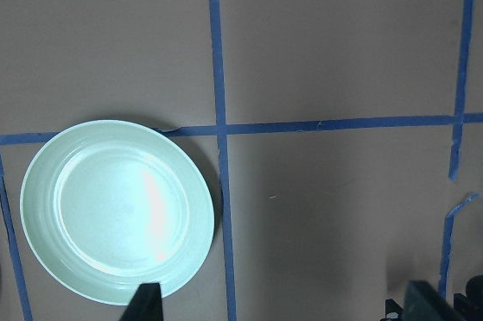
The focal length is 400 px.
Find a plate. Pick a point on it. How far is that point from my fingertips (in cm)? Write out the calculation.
Where the fingertips would meet: pixel (282, 292), depth ≈ 15.9 cm
Plate: pixel (117, 208), depth ≈ 42.7 cm
Forward = object depth − fingertip depth = 42.7 − 15.9 = 26.8 cm
Right of the fingertips ≈ -15.5 cm
Down from the fingertips ≈ -2.4 cm
Distance = √(forward² + right² + down²) = √(26.8² + (-15.5)² + (-2.4)²) = 31.1 cm
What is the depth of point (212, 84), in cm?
39.8
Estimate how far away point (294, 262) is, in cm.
44.5
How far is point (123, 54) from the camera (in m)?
0.392
